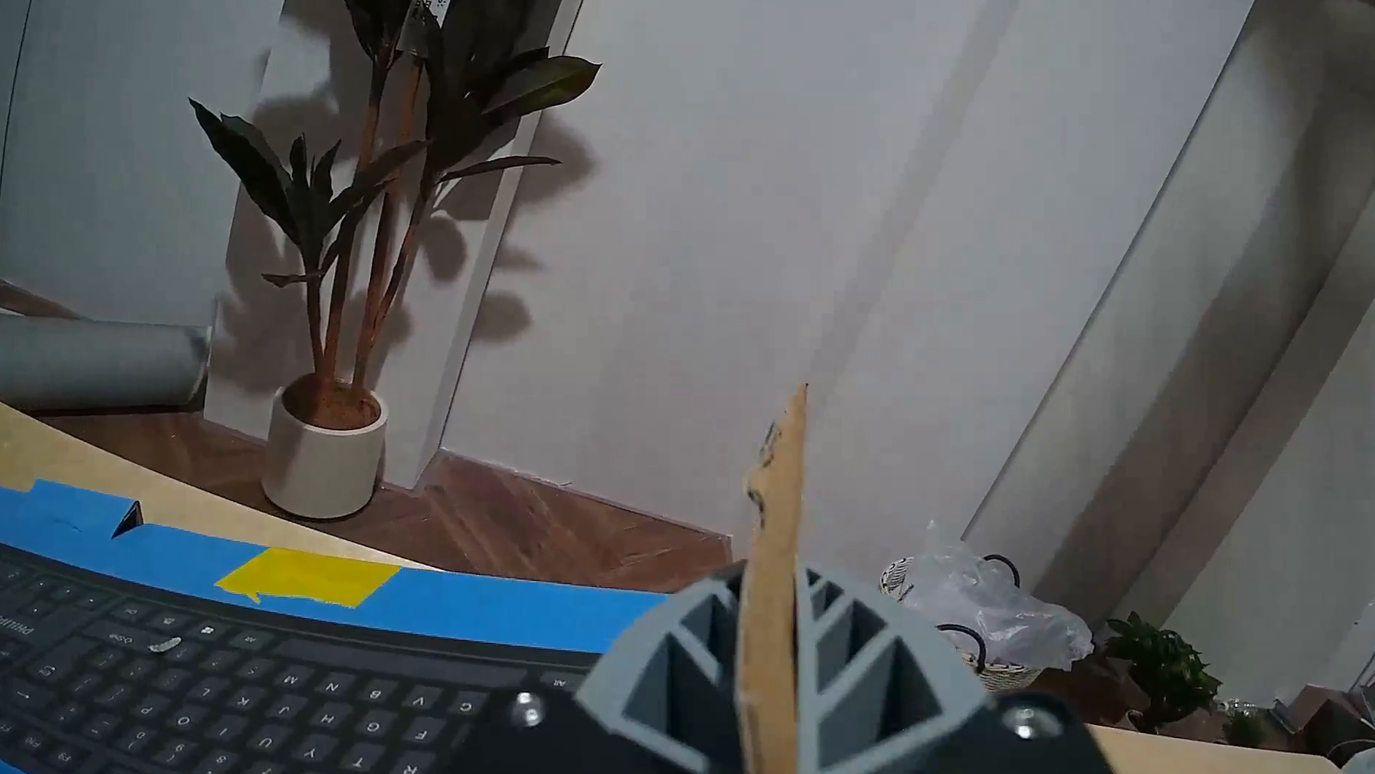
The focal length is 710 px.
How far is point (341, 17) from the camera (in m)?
1.197
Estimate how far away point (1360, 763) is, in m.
1.524
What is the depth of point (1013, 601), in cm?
139.8
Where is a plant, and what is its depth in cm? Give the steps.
Pixel: (1170, 671)
Opposite edges: (1135, 613), (1185, 715)
Apparent size = √((1185 − 1135)² + (715 − 613)²) = 114 px
Physical size ≈ 30.5 cm
Distance = focal length × physical size ÷ apparent size = 710 × 30.5 ÷ 114 = 190.0 cm
